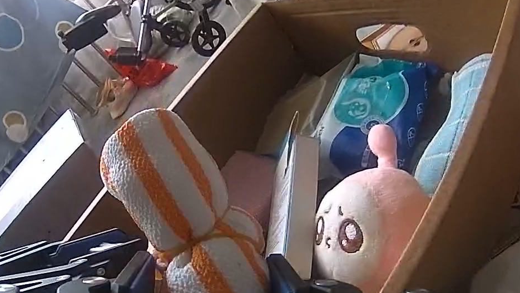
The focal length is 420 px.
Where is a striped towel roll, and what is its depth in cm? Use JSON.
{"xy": [169, 185], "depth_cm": 13.1}
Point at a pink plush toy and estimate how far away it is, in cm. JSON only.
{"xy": [370, 215], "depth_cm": 23.6}
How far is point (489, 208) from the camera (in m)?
0.21
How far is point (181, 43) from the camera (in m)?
2.22
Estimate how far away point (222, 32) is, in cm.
192.5
